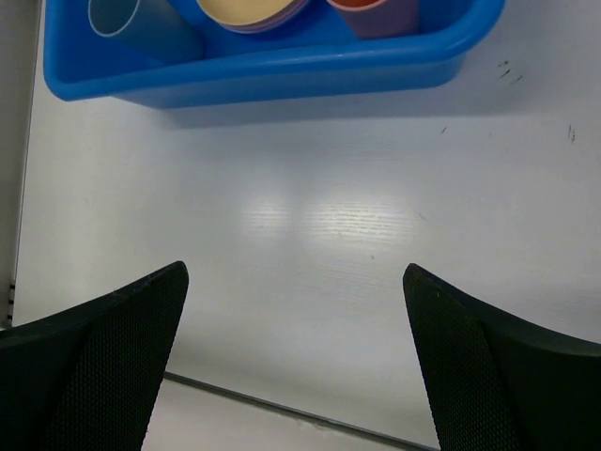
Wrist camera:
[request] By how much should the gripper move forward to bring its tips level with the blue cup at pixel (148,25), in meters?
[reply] around 0.373 meters
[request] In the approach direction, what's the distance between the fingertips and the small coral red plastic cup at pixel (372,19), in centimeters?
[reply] around 25.8 centimeters
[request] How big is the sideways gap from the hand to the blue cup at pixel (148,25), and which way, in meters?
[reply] left: 0.186 meters
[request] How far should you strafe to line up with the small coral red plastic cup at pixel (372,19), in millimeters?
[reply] right: 59 millimeters
